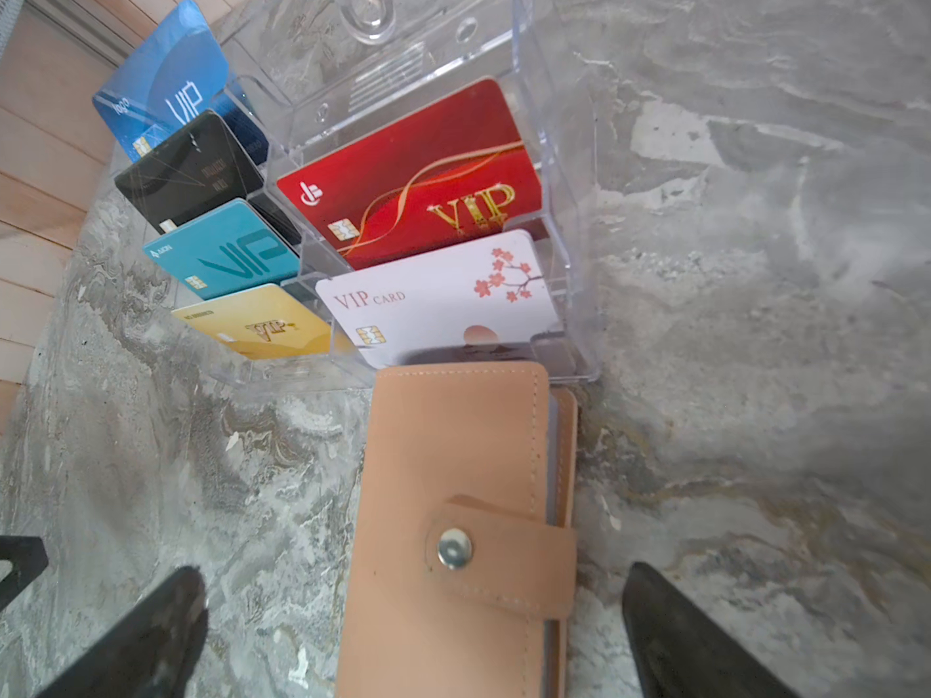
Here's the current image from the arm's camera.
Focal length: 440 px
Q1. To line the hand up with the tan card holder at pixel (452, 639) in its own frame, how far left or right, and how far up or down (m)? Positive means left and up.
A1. [-0.012, -0.032]

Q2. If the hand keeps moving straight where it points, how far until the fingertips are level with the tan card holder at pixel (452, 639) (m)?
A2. 0.009

